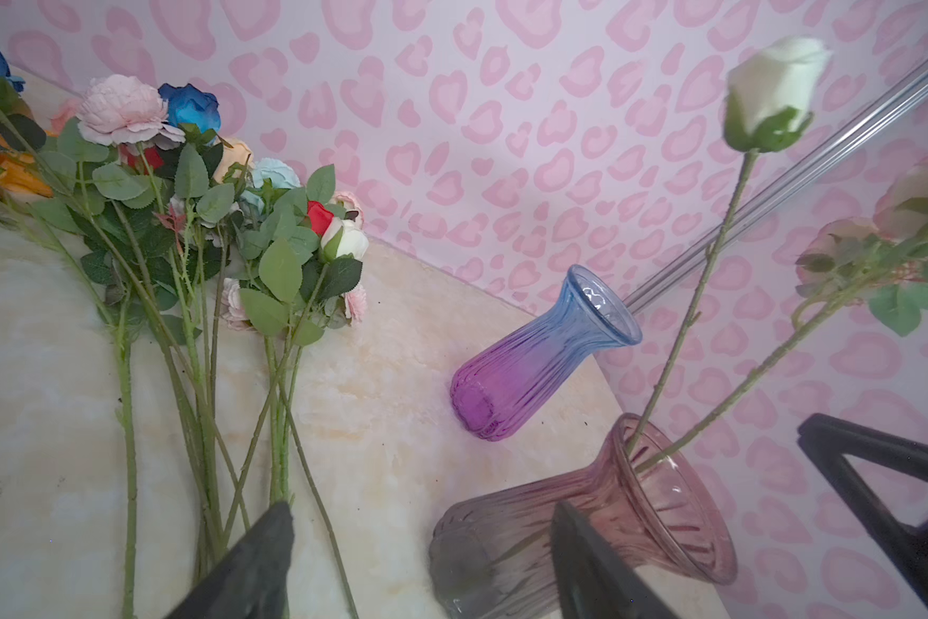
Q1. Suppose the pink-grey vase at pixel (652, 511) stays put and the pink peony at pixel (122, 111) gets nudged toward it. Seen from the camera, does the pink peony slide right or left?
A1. Right

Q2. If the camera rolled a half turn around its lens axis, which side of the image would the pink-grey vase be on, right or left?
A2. Left

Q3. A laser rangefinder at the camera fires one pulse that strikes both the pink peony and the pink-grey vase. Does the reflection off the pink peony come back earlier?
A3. No

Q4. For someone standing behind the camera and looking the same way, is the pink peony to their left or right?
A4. Left

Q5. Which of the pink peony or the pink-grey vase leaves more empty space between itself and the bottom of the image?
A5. The pink peony

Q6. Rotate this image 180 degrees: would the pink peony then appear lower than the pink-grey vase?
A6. Yes

